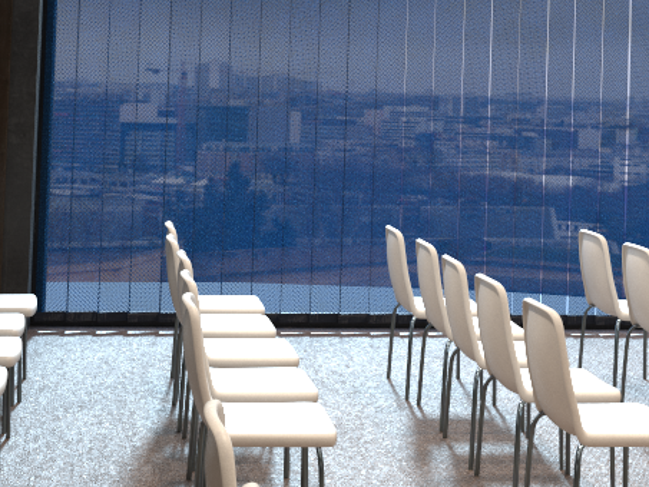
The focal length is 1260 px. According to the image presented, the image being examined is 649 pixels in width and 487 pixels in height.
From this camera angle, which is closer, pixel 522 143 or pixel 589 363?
pixel 589 363

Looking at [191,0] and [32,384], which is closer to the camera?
[32,384]

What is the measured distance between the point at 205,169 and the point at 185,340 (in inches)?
164

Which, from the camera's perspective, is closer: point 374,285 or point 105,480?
point 105,480

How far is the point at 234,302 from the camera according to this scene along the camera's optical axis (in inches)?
279

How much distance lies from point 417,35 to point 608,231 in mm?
1964

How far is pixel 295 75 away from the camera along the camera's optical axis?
28.1 feet

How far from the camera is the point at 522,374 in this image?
5514 mm

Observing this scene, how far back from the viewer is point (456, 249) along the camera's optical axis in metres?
8.92

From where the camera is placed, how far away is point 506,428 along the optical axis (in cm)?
645

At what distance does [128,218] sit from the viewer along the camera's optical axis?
8.54 meters

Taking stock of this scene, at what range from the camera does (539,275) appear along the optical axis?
29.7ft

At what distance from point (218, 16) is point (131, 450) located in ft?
11.7

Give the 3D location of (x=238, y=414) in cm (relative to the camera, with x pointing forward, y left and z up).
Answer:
(471, 31, -61)

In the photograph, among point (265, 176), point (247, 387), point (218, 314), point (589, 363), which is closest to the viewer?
point (247, 387)

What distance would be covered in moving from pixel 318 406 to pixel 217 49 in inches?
165

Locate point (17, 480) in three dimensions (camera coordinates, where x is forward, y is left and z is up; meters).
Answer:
(5.36, 1.26, -0.96)

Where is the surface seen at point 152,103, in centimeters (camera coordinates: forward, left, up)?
(844, 116, 94)

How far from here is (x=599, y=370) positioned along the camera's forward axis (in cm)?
789

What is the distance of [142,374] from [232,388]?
7.73ft

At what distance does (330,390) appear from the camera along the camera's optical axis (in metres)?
7.12

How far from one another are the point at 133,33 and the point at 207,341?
3160 mm

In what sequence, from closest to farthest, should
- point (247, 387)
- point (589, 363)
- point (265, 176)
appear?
point (247, 387) → point (589, 363) → point (265, 176)
